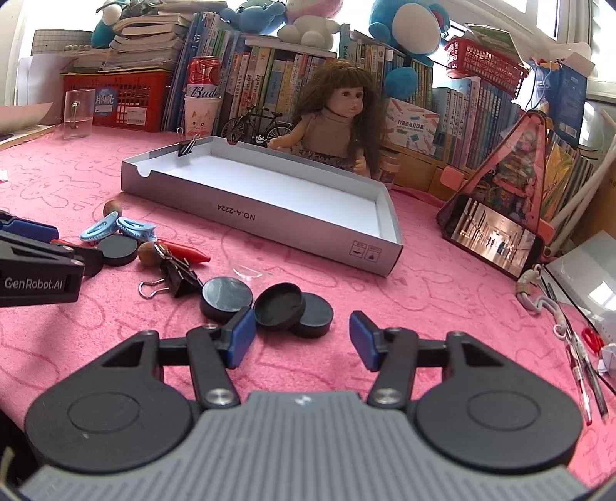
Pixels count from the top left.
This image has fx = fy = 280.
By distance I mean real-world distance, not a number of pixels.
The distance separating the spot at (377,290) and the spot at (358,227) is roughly 4.7 in.
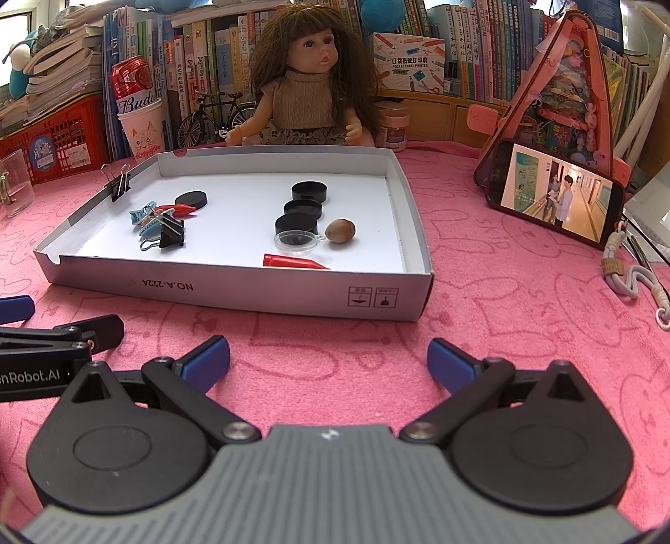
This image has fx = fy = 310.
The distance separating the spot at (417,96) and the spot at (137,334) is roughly 19.2 in.
